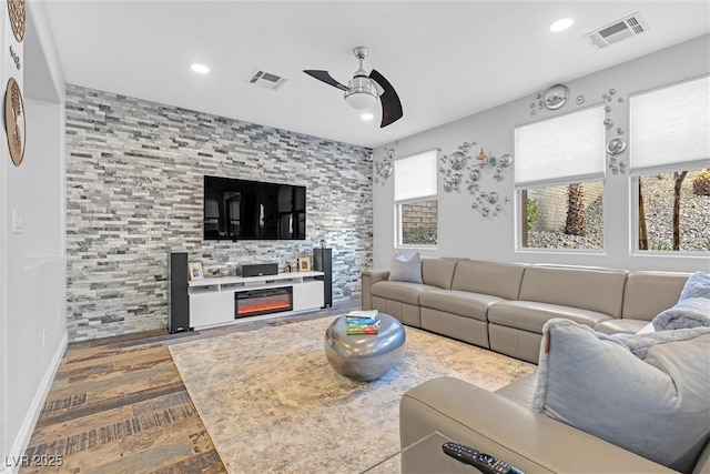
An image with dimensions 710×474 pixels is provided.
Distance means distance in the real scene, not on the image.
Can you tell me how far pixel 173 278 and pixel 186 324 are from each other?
0.57 metres

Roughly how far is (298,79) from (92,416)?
3.24 meters

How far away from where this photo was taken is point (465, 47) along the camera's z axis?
2.92 meters

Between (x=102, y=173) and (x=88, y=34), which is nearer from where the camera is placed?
(x=88, y=34)

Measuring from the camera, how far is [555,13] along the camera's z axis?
2500mm

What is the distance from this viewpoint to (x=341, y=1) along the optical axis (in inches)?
93.4

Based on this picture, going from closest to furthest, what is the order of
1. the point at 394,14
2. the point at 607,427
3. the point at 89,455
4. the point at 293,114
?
the point at 607,427
the point at 89,455
the point at 394,14
the point at 293,114

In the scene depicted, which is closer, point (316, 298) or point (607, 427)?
point (607, 427)

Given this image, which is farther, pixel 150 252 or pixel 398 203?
pixel 398 203

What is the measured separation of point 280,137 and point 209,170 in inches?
46.5

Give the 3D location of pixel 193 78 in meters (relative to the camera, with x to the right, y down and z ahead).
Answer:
(-1.64, -1.61, 3.48)

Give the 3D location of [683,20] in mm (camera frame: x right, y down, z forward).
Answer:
(2508, -1649, 2609)

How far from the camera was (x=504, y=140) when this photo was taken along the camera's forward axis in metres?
4.23

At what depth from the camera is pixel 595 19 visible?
2.57m

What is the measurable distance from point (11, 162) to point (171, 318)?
2.69m

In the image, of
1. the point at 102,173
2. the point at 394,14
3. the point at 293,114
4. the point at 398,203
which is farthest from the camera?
the point at 398,203

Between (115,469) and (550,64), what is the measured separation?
4.39 metres

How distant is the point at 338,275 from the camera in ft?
19.1

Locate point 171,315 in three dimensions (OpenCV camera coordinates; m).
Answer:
(-2.13, 0.91, 3.97)

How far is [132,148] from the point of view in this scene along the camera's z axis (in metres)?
3.99

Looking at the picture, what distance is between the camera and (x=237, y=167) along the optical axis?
4742mm

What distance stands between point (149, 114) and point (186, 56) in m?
1.42

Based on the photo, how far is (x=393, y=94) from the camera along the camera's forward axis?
293cm
